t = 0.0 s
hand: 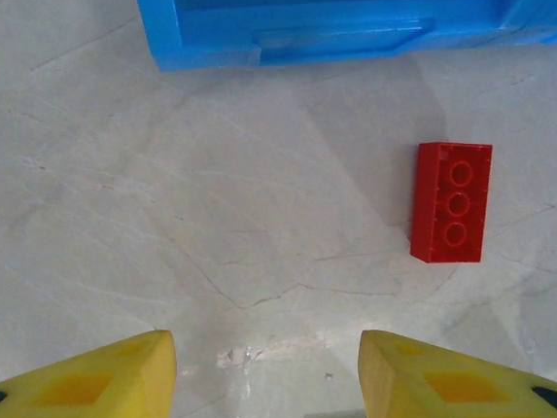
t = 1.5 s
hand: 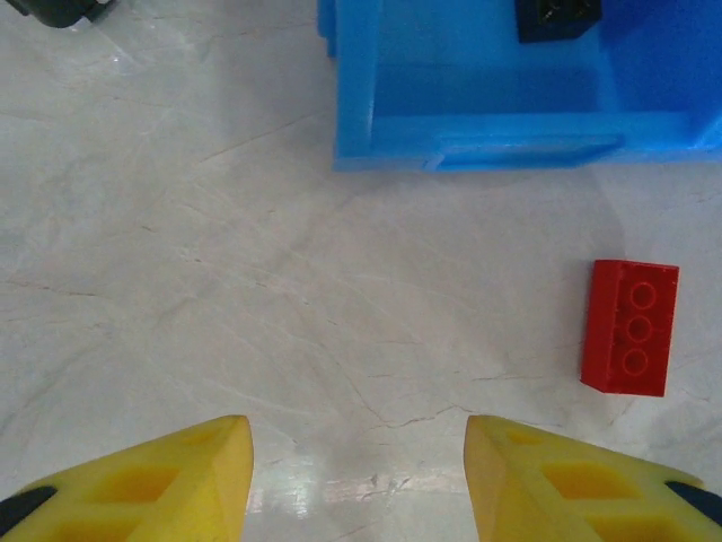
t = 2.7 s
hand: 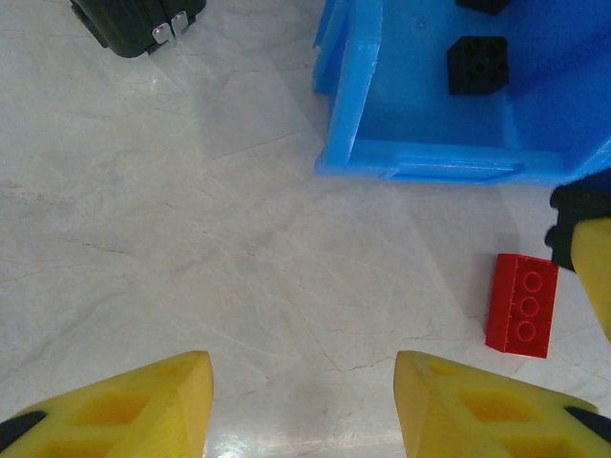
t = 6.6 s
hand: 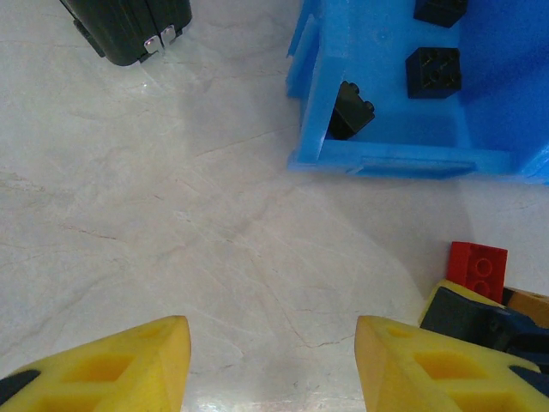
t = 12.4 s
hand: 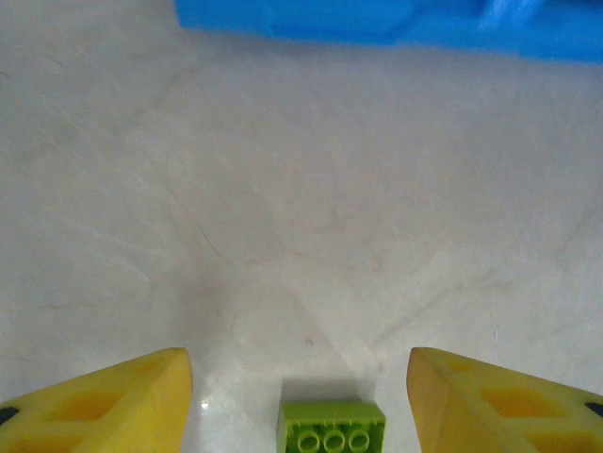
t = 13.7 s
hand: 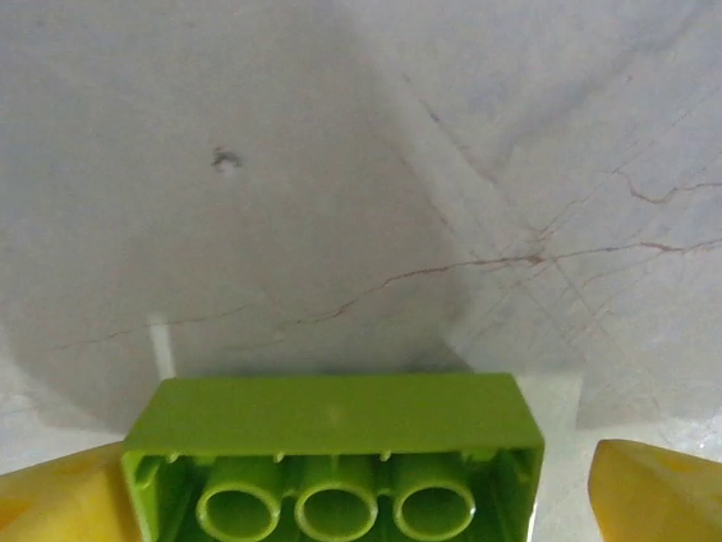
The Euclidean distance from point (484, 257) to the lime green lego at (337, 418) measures 4cm.
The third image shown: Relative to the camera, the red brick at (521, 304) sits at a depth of 24cm.
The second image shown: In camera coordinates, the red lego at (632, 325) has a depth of 21cm.
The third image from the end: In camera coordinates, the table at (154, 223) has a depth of 24cm.
